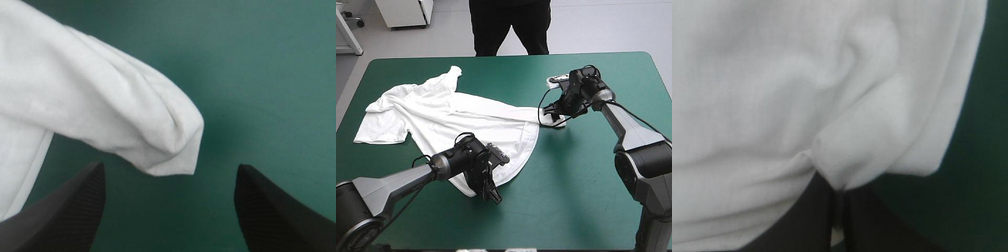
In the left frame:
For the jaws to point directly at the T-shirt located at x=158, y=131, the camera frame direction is up.
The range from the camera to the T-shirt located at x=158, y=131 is 14 centimeters.
